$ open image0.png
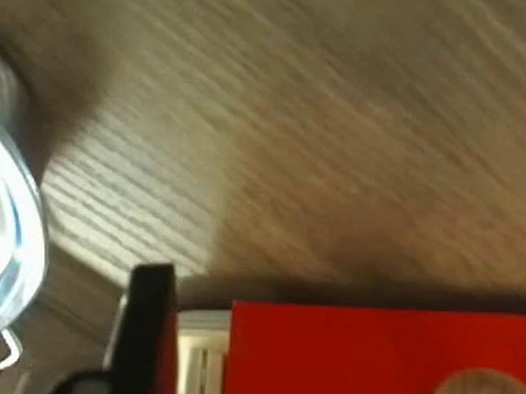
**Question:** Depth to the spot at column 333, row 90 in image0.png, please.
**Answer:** It's roughly 21.4 centimeters from the lens.

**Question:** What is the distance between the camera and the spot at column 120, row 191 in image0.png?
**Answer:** Estimated at 23.9 centimeters.

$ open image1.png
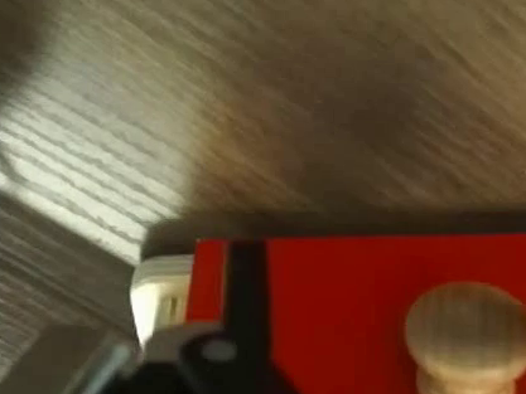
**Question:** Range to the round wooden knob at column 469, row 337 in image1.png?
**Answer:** The round wooden knob at column 469, row 337 in image1.png sits about 17.8 centimeters away.

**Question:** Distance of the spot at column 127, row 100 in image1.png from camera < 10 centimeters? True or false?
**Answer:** false

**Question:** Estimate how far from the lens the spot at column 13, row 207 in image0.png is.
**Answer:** 20.3 centimeters.

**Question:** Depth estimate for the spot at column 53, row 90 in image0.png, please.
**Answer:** Around 22.0 centimeters.

